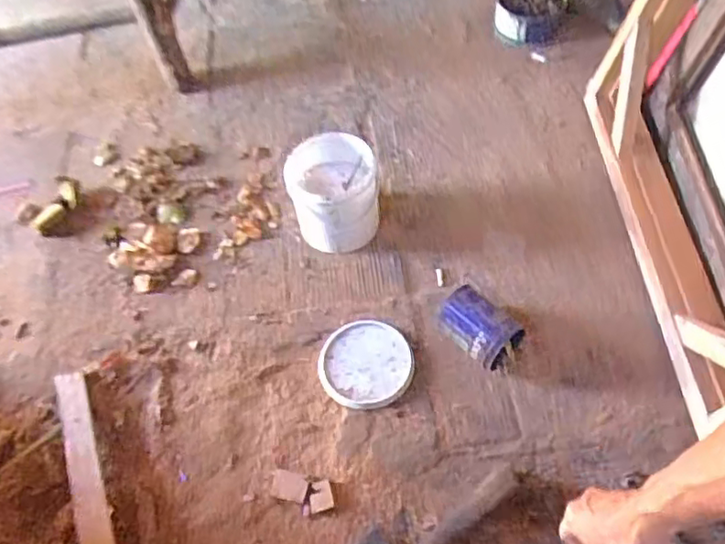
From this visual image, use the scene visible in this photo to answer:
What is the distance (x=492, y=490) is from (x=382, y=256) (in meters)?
0.512

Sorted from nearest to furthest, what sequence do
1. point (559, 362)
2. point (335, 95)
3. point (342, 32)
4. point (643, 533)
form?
point (643, 533) → point (559, 362) → point (335, 95) → point (342, 32)

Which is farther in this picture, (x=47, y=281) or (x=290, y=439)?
(x=47, y=281)

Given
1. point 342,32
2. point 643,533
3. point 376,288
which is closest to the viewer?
point 643,533

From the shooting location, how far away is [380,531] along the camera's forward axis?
109.6cm

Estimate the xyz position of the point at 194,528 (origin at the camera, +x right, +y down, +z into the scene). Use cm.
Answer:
(-29.6, 45.2, 111.3)

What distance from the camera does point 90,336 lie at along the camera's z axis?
1.276 m

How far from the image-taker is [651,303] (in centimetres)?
120.8

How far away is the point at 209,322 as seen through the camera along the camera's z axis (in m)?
1.295

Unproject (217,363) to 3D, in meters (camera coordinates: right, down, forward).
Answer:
(-0.290, 0.182, 1.261)

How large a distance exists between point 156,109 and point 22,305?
0.557 meters

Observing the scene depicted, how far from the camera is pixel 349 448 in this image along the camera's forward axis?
1189 mm

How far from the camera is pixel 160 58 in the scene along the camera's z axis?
1.480m

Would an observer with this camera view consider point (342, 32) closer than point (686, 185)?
No

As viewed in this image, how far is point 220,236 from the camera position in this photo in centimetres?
137.9

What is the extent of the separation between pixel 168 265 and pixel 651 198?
3.267 feet

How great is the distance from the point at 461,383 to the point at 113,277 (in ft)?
2.451

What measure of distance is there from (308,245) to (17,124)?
0.915 metres

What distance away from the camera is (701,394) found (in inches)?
41.92

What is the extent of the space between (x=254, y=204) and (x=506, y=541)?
0.856 metres

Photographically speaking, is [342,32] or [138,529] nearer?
[138,529]

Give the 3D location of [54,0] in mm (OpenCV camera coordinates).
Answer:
(-768, -677, 1576)

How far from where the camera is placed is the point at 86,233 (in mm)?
1396
